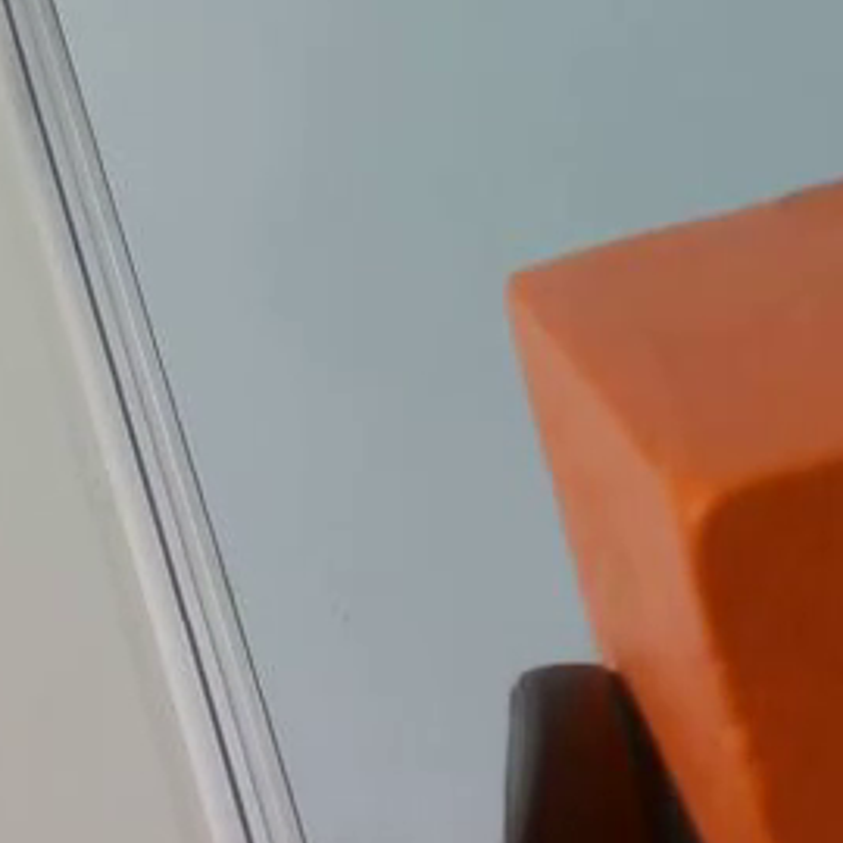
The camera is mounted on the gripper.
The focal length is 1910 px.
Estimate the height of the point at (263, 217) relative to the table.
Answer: Its height is 0.0 centimeters.
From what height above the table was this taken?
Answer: The camera is at 39.2 centimeters.
